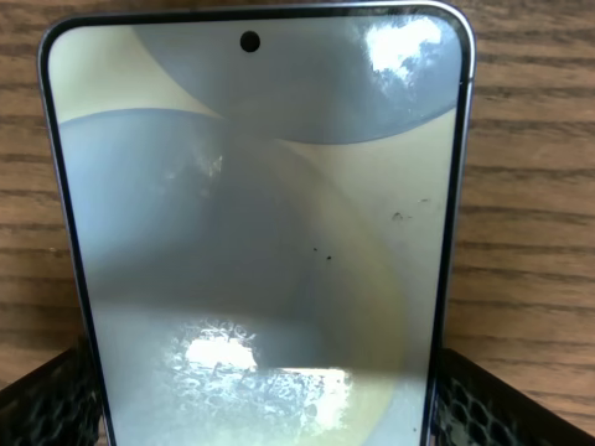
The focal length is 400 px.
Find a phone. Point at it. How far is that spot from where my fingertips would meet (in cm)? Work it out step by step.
Where the fingertips would meet: at (265, 366), depth ≈ 9.5 cm
Phone: at (259, 125), depth ≈ 7.0 cm
Ahead = object depth - fingertip depth = 7.0 - 9.5 = -2.5 cm
Right of the fingertips ≈ -0.1 cm
Down from the fingertips ≈ -5.1 cm
Distance = √(ahead² + right² + down²) = √((-2.5)² + (-0.1)² + (-5.1)²) = 5.7 cm
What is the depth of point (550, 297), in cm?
9.1
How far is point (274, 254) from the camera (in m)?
0.078
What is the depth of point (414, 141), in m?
0.071
